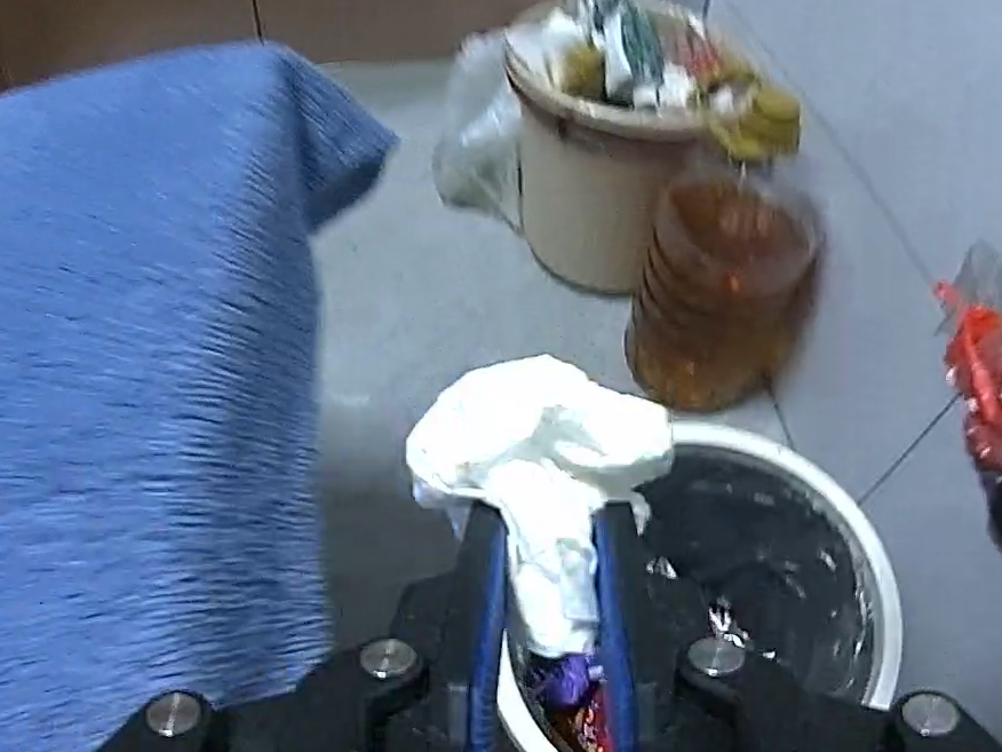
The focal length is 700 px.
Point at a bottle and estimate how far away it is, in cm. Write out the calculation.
Position in the image: (736, 236)
Opposite edges: (653, 229), (813, 271)
Size in the image = √((813 − 653)² + (271 − 229)²) = 165 px
Real size ≈ 15.4 cm
Depth = focal length × real size / size in the image = 700 × 15.4 / 165 = 65.3 cm
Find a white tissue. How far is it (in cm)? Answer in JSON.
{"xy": [526, 437], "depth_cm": 11.9}
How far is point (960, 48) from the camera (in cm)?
40.5
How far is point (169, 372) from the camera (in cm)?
19.4
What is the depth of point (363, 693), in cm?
7.3
